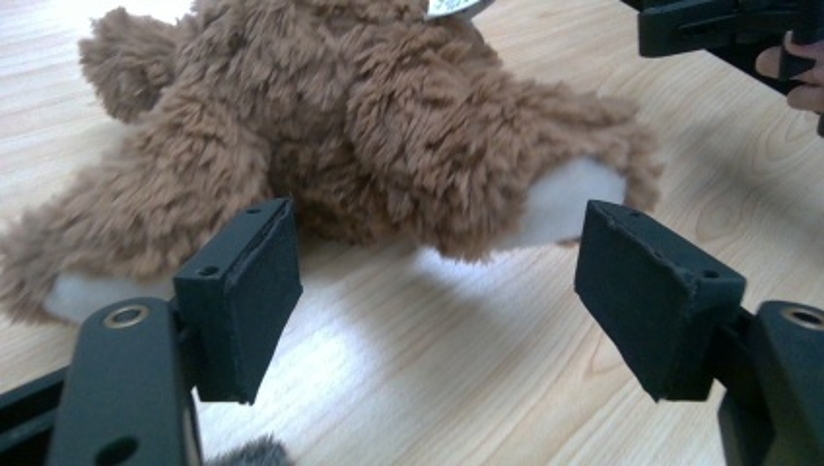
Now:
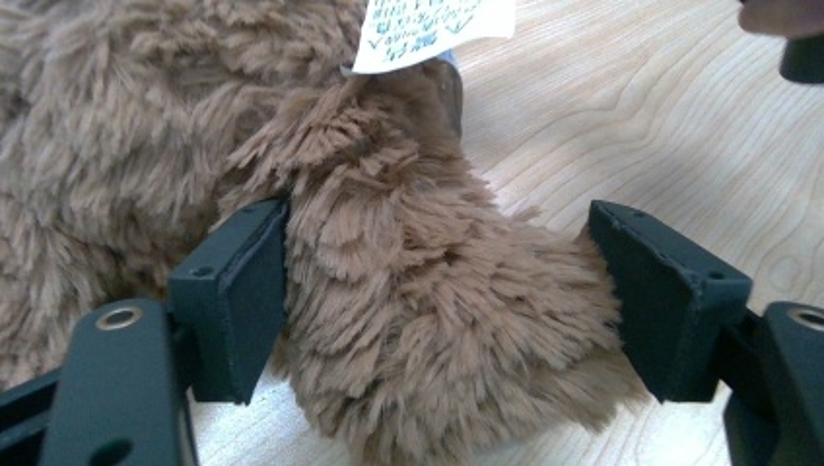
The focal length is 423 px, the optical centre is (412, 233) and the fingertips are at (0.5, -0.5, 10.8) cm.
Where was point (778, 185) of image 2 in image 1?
[719, 153]
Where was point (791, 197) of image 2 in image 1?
[727, 162]
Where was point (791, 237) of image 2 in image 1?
[726, 191]
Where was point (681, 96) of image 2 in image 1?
[639, 97]
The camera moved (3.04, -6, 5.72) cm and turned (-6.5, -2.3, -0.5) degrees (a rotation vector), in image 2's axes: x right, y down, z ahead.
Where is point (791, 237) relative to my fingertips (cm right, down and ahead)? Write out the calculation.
Match in image 1: (726, 191)
Lens distortion: small
With the camera's turn undone = (726, 191) rotated by (6.5, 2.3, 0.5) degrees = (760, 143)
Disparity in y = 143 - 237 = -94 px
Pixels from centre = 143 - 233 = -90 px
Depth = (focal length * move down - pixels from centre * move ahead) / disparity = (423 * (-6) - (-90) * 5.72) / (-94) = (-2538 - (-514.8)) / (-94) = -2023.2 / (-94) = 21.5 cm
Right of the camera ~ 19.5 cm
Down from the camera ~ 0.2 cm
Offset = (right, down, depth) - fingertips = (19.5, 0.2, 21.5) - (0.5, -0.5, 10.8) = (19.0, 0.7, 10.7) cm
Would closing now pinch that exact spot? no
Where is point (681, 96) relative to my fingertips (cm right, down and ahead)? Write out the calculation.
Match in image 1: (639, 97)
Lens distortion: small
With the camera's turn undone = (639, 97) rotated by (6.5, 2.3, 0.5) degrees = (674, 40)
Disparity in y = 40 - 96 = -56 px
Pixels from centre = 40 - 233 = -193 px
Depth = (focal length * move down - pixels from centre * move ahead) / disparity = (423 * (-6) - (-193) * 5.72) / (-56) = (-2538 - (-1103.96)) / (-56) = -1434.04 / (-56) = 25.6 cm
Right of the camera ~ 16.4 cm
Down from the camera ~ -8.4 cm
Offset = (right, down, depth) - fingertips = (16.4, -8.4, 25.6) - (0.5, -0.5, 10.8) = (15.9, -7.9, 14.8) cm
Would closing now pinch that exact spot? no
